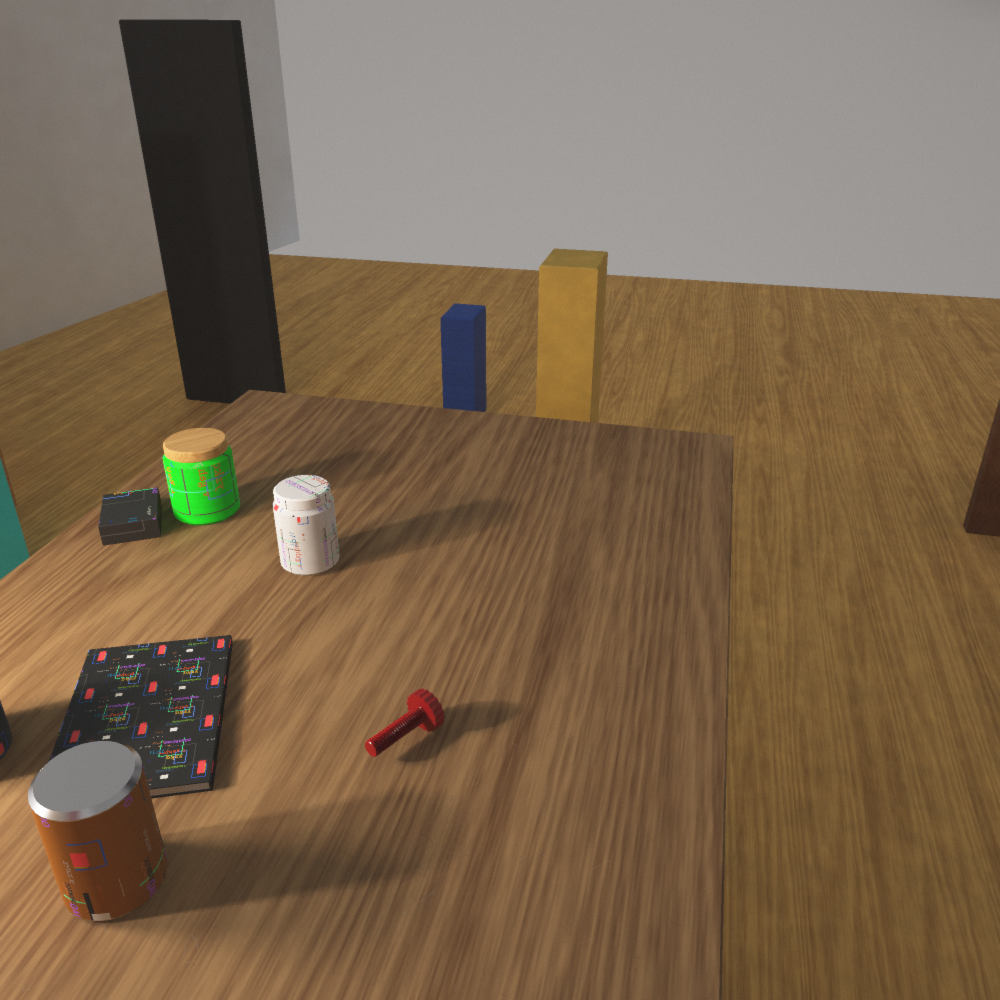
what is distance between the box at pixel x=130, y=516 and the jar at pixel x=305, y=525 Approx. 0.262 metres.
Checking: how far is the bolt at pixel x=416, y=716 from my camera right now? Approx. 0.799 metres.
How far do you reckon the book at pixel x=155, y=708 is from the bolt at pixel x=416, y=716? Approx. 0.246 metres.
Quick sanity check: the box at pixel x=130, y=516 more than 2 metres out from the camera? Nope.
